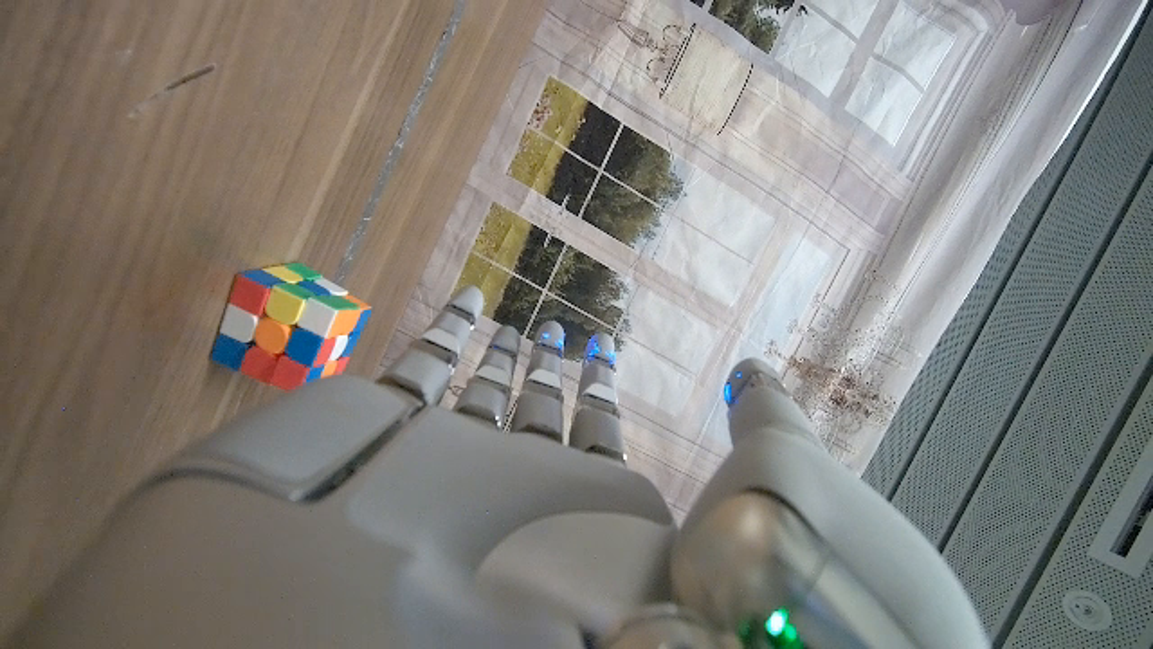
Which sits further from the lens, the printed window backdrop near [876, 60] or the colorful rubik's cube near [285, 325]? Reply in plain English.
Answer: The printed window backdrop.
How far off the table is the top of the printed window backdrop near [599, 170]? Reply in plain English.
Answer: Its top is 273 mm up.
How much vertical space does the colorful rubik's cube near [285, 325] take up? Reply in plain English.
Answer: Its top is 56 mm up.
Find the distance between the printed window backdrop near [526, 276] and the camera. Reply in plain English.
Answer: Around 628 mm.
